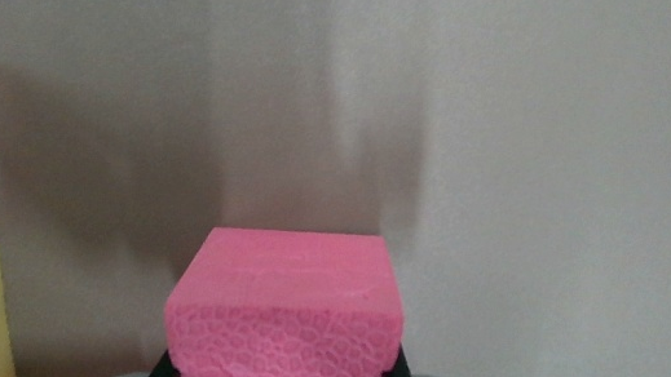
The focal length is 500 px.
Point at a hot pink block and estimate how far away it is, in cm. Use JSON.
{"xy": [285, 320], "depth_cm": 12.3}
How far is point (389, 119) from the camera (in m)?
0.169
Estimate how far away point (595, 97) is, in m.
0.172
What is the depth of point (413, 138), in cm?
17.1
